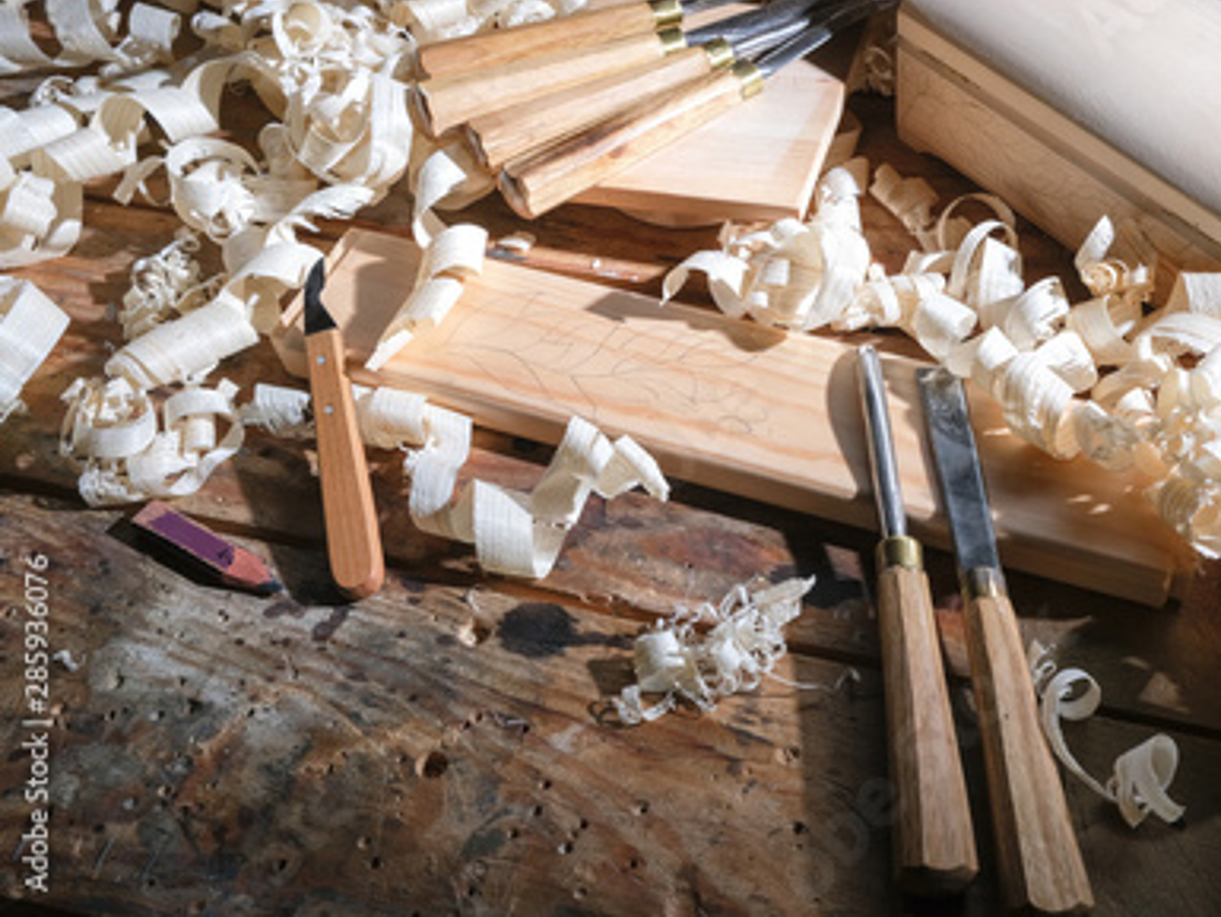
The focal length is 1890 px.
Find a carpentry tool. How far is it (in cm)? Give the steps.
Pixel: (911, 683)
Edge pixels: (867, 347), (943, 893)
Size in the image = sqrt((943 - 867)^2 + (893 - 347)^2) = 551 px
Physical size: about 20.9 cm
Distance = focal length * physical size / size in the image = 1890 * 20.9 / 551 = 71.7 cm
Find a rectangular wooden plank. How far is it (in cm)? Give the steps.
Pixel: (734, 410)
Edge pixels: (328, 283), (1184, 550)
Size in the image = sqrt((1184 - 328)^2 + (550 - 283)^2) = 897 px
Physical size: about 40.2 cm
Distance = focal length * physical size / size in the image = 1890 * 40.2 / 897 = 84.7 cm
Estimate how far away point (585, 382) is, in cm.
85.3
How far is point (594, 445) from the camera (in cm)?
81.1
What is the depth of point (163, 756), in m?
0.75
